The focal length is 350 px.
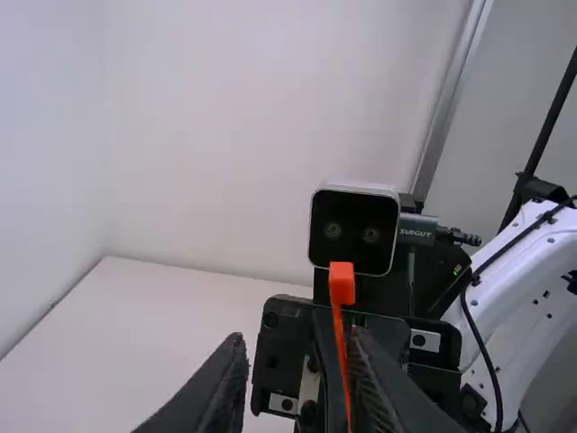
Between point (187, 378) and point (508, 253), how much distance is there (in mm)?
554

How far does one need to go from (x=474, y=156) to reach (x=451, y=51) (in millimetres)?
254

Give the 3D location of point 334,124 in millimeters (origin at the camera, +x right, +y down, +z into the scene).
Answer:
(94, -234, 860)

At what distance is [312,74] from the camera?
32.19 inches

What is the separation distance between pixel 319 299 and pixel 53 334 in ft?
2.223

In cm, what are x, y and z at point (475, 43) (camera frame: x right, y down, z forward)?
(38.5, -37.8, 74.8)

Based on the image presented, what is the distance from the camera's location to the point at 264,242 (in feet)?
3.171

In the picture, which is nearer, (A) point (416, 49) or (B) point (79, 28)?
(B) point (79, 28)

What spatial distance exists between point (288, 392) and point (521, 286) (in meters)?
0.258

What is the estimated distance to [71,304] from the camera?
745 millimetres

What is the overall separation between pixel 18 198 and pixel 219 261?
0.494 meters

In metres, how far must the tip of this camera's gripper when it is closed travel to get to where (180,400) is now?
0.041

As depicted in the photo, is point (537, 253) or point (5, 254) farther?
point (5, 254)

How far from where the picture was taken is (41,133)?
2.055 feet

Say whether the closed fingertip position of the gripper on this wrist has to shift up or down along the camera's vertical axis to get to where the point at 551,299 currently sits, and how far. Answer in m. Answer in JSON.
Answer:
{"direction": "down", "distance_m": 0.053}

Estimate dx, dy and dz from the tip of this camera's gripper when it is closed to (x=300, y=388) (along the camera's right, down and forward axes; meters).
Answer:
(0.002, 0.045, 0.071)

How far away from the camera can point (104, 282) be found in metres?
0.836

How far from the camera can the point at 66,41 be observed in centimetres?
65.4

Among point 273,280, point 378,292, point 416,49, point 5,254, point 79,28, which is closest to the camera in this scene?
point 378,292

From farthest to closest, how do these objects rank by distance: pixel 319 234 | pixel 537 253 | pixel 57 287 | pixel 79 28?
pixel 57 287 → pixel 79 28 → pixel 537 253 → pixel 319 234

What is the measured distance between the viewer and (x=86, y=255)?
86.0cm

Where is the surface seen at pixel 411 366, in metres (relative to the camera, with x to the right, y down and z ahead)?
(0.058, 0.074, 0.176)

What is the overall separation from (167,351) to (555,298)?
2.076 feet

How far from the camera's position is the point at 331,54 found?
31.60 inches

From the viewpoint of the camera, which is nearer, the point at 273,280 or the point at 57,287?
the point at 57,287

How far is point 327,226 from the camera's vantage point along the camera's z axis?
0.172 m

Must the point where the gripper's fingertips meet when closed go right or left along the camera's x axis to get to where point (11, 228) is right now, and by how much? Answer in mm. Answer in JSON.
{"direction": "left", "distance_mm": 480}
